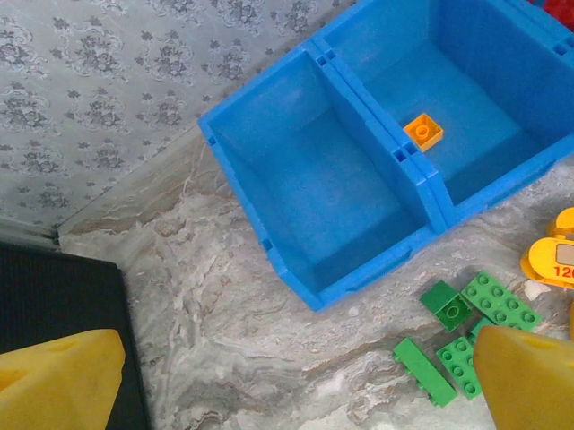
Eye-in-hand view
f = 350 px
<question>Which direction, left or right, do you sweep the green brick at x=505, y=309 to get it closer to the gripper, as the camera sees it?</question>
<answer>Left</answer>
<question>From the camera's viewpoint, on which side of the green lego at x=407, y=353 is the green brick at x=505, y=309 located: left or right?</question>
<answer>Right</answer>
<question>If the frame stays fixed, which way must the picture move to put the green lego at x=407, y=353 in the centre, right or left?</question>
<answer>Left</answer>
